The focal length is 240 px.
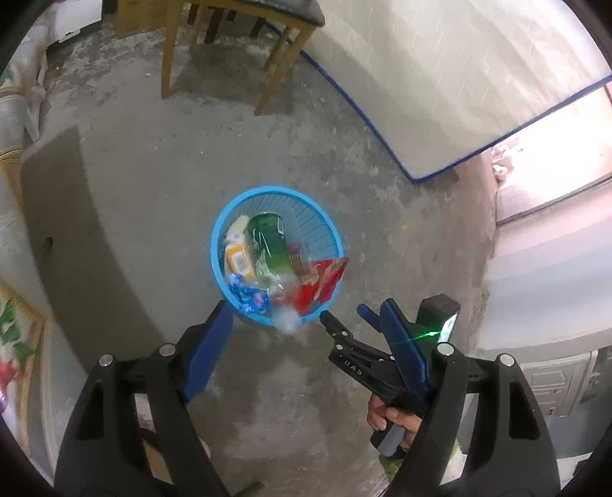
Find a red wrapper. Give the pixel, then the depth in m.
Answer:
[325, 283], 0.411 m

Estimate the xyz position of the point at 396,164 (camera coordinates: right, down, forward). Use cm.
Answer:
(43.7, -38.3, 104.6)

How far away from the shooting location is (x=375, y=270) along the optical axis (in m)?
0.789

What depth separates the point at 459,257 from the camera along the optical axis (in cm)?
115.6

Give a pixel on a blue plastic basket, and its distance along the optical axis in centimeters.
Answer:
[328, 226], 46.7 centimeters

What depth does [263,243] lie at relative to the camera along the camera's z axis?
1.317ft

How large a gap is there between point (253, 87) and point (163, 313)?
0.828m

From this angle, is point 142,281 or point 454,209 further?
point 454,209

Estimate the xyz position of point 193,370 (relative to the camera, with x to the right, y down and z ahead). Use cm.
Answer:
(-4.2, 4.7, 7.0)

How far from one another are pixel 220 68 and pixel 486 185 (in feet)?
8.799

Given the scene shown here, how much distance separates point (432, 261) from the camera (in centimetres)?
99.0

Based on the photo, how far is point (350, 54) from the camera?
0.834 m

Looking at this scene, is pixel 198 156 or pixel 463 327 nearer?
pixel 198 156

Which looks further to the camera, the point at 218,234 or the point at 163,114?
the point at 163,114

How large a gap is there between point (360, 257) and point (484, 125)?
774 millimetres

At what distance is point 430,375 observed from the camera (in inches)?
2.69

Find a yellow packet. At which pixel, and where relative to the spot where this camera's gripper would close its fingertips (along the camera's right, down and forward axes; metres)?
(239, 262), offset (-0.109, -0.004, 0.239)

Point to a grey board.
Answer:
(77, 237)

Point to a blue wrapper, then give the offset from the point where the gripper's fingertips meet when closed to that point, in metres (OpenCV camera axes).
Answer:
[249,296], offset (-0.090, 0.047, 0.219)

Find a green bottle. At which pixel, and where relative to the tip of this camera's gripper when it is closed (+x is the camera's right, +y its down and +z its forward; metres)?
(269, 240), offset (-0.065, -0.039, 0.278)

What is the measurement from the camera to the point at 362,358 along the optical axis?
205 mm

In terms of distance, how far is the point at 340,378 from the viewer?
620mm

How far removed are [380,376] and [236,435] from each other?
51.0 centimetres
